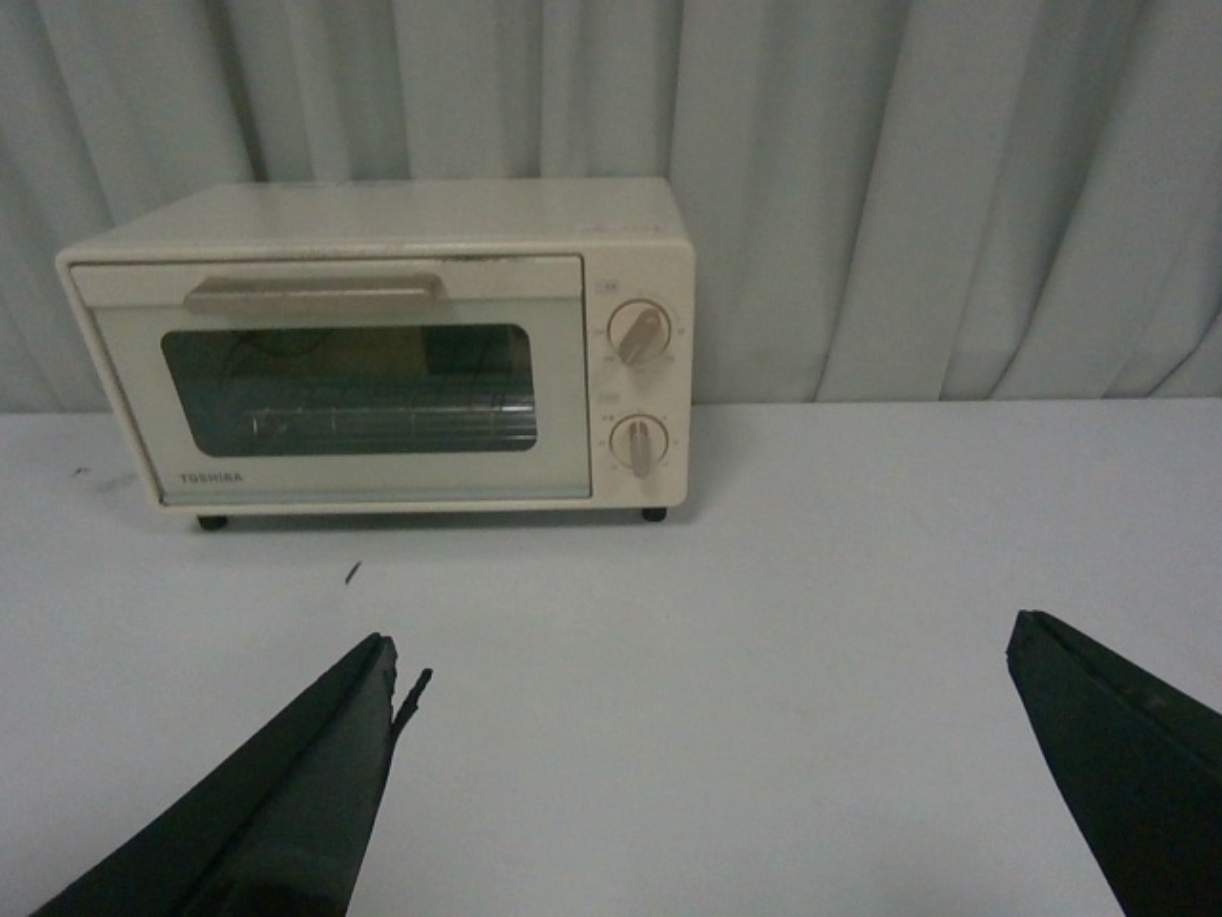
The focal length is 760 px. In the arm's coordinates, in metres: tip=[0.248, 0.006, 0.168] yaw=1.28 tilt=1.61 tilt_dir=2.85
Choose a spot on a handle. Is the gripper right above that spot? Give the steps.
Handle: pixel (222, 295)
Where the gripper would land: below the picture
Offset right in the picture ≈ -0.225 m
Offset up in the picture ≈ 0.338 m
Picture right, in the arm's axes = (cos(yaw), sin(yaw)) = (cos(1.28), sin(1.28)) = (0.287, 0.958)
Picture up, in the arm's axes = (-sin(yaw), cos(yaw)) = (-0.958, 0.287)
Move = offset right × picture right + offset up × picture up = -0.225 × (0.287, 0.958) + 0.338 × (-0.958, 0.287) = (-0.388, -0.119) m
New position = tip + move = (0.248, 0.006) + (-0.388, -0.119) = (-0.140, -0.113) m
Distance to move = √((-0.388)² + (-0.119)²) = 0.406 m
Lined up (within 0.02 m)? 0.406 ≥ 0.02, so no
